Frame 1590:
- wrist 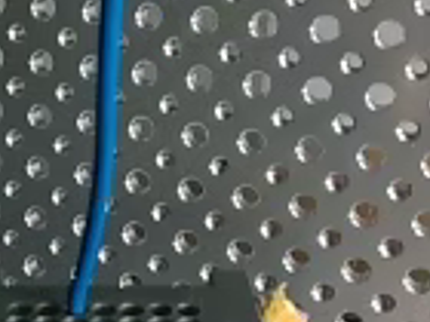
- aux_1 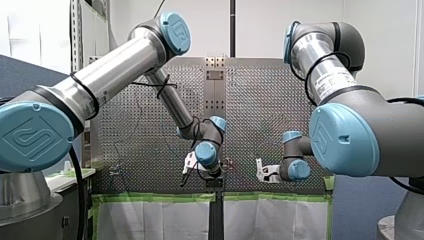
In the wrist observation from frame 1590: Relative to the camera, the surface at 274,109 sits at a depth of 321 millimeters.
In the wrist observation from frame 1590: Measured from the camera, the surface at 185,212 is 336 millimeters away.
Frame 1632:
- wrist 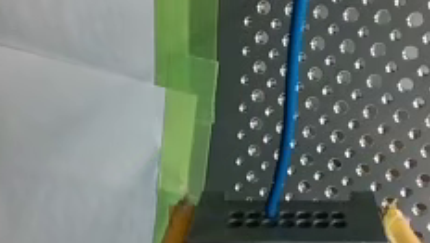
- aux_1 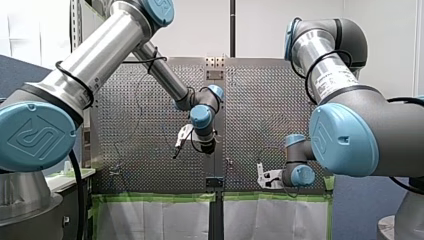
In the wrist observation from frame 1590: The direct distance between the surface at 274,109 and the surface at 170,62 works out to 40 millimeters.
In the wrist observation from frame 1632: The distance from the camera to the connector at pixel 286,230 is 112 millimeters.
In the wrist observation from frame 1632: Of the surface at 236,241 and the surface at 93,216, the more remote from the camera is the surface at 93,216.
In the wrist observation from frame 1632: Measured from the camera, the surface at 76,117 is 471 millimeters away.
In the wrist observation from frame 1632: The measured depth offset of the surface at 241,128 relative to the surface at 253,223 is 285 millimeters.
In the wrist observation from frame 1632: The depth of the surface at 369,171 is 365 millimeters.
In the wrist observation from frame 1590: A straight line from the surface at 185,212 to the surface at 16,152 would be 69 millimeters long.
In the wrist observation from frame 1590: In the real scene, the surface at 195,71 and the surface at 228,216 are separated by 53 millimeters, point to point.
